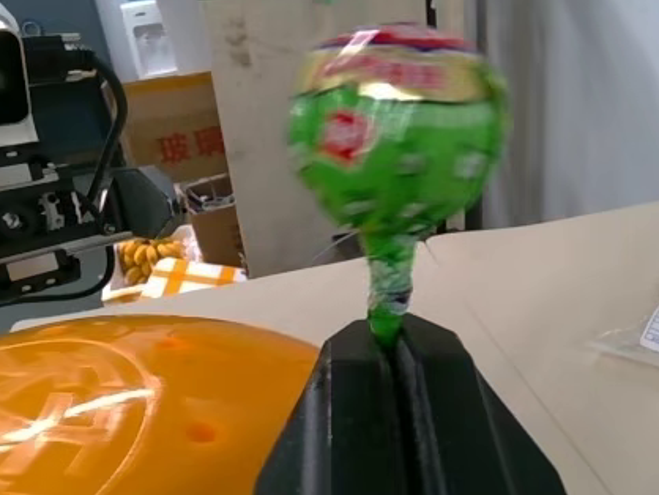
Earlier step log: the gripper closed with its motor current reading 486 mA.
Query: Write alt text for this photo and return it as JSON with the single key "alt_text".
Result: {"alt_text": "A black gripper holding a wrapped lollipop above a pale table, with a shiny orange object at the lower left and boxes in the background."}
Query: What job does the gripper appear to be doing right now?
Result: It seems to be picking up or moving a wrapped lollipop, which it is holding by the stick end.
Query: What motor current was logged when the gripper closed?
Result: The logged motor current was 486 mA.
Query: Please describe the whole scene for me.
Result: A black gripper holds a wrapped lollipop upright above a pale tabletop, with a shiny orange rounded object at the lower left. Behind the table are cardboard boxes, some bananas and an orange-and-white checked item. Part of some black equipment with cables shows on the left.
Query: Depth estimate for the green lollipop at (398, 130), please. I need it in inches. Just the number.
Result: 3.4
